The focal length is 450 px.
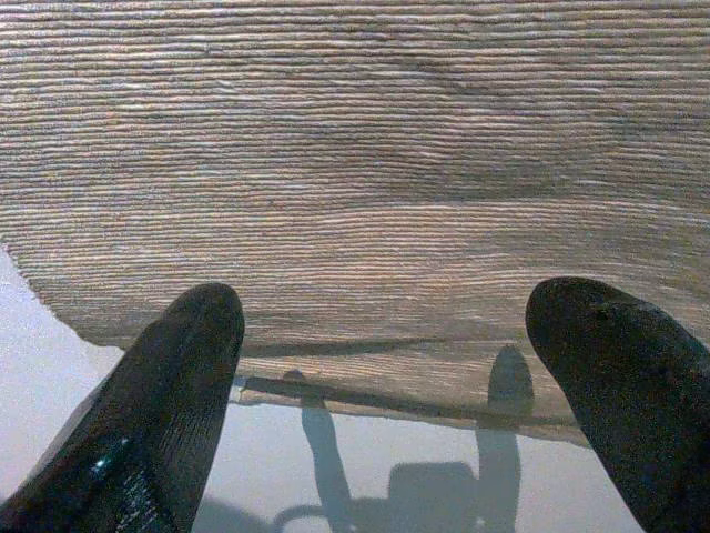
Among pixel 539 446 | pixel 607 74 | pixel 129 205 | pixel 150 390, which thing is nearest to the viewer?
pixel 150 390

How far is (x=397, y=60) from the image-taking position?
85 mm

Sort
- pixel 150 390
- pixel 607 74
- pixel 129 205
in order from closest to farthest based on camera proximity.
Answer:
1. pixel 150 390
2. pixel 607 74
3. pixel 129 205

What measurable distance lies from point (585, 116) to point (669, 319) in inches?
1.65

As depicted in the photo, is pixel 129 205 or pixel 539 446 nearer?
pixel 129 205

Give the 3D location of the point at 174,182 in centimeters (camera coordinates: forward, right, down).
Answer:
(10.3, -4.2, -1.8)

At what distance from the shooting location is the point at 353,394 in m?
0.166

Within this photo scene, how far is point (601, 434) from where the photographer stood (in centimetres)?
7.9

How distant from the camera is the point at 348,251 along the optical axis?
0.377 ft

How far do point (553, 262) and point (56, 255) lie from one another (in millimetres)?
129

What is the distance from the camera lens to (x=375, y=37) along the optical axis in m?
0.083

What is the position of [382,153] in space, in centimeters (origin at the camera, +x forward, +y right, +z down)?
(9.8, 0.6, -2.4)

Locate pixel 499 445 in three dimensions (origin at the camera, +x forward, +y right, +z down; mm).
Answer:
(186, 61, 78)

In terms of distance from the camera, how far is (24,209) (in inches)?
4.21

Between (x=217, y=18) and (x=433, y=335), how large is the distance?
9.9 cm

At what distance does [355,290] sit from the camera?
0.123 metres

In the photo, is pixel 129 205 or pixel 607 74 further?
pixel 129 205

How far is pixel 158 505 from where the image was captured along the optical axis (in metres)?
0.060

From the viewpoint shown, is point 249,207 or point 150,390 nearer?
point 150,390

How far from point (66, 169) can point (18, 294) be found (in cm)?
10.2

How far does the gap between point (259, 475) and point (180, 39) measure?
0.733ft

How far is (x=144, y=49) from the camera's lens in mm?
87

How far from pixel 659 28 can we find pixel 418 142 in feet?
0.151
